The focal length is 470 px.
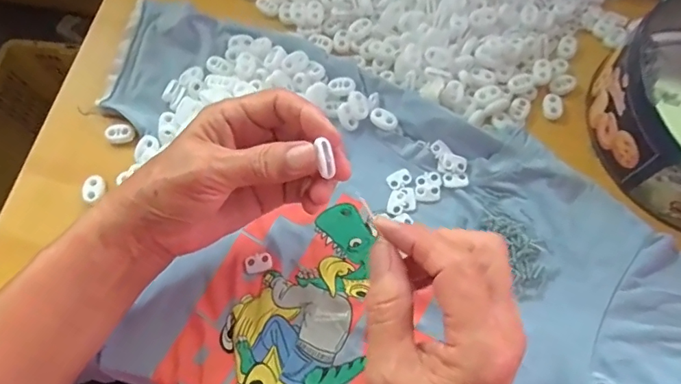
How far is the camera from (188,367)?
0.308m

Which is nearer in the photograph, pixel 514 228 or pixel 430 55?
pixel 514 228

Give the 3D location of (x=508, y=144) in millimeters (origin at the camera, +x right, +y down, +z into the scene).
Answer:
(126, -36, 353)

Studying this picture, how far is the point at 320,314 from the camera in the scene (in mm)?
319

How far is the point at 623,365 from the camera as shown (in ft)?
1.005

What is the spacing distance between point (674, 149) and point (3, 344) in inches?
16.31

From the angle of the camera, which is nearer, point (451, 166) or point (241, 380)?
point (241, 380)

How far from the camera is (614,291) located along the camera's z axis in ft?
1.064

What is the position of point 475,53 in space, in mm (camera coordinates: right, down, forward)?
(110, -112, 381)

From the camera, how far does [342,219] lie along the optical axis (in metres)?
0.348

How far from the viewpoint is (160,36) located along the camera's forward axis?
0.398 meters

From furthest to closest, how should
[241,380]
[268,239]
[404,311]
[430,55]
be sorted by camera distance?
[430,55]
[268,239]
[241,380]
[404,311]

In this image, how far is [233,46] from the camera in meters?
0.395

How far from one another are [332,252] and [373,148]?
0.290ft

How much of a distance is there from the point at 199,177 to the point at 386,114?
16.6 cm

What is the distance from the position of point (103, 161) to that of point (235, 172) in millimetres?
171

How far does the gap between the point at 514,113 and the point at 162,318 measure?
1.002 ft

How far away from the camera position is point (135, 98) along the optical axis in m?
0.379

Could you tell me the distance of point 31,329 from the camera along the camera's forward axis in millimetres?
261

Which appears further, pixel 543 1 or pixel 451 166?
pixel 543 1

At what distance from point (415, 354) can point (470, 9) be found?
0.291 m

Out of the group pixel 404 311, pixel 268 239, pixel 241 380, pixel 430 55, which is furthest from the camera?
pixel 430 55

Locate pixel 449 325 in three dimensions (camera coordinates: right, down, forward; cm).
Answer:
(4.8, 5.9, 20.8)
